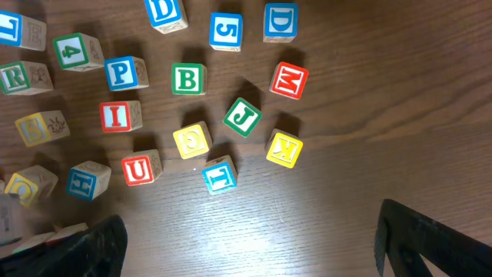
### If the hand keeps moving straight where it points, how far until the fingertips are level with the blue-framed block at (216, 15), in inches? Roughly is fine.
around 7 in

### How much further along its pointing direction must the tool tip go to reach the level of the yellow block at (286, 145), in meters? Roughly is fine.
around 0.16 m

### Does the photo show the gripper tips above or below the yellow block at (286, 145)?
below

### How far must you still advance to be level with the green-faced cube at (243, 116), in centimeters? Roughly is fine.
around 17 cm

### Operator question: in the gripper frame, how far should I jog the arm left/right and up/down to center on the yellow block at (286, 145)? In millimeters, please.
right: 43 mm, down: 43 mm

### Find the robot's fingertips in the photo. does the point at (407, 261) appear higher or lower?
lower

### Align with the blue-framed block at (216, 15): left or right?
left

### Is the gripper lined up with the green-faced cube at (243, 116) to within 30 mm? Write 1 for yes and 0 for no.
1

